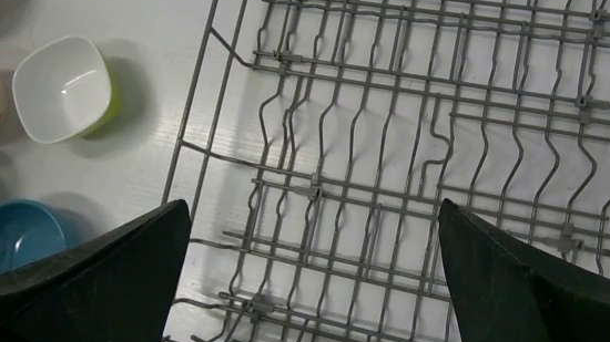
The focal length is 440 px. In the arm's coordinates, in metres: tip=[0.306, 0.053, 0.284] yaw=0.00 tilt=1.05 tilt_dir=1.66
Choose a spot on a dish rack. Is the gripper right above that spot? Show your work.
Dish rack: pixel (413, 52)
Where the gripper would land: (366, 225)
Gap right in the image ≈ 0.048 m
Gap up in the image ≈ 0.169 m
Image right, in the arm's axes = (cos(yaw), sin(yaw)) = (cos(0.00), sin(0.00)) = (1.000, 0.000)
Image up, in the arm's axes = (-sin(yaw), cos(yaw)) = (0.000, 1.000)
Move = gap right * image right + gap up * image up = 0.048 * (1.000, 0.000) + 0.169 * (0.000, 1.000) = (0.048, 0.169) m
New position = tip + move = (0.306, 0.053) + (0.048, 0.169) = (0.354, 0.222) m
Distance to move = sqrt(0.048^2 + 0.169^2) = 0.176 m
Lined up (within 0.02 m)? 0.176 >= 0.02, so no
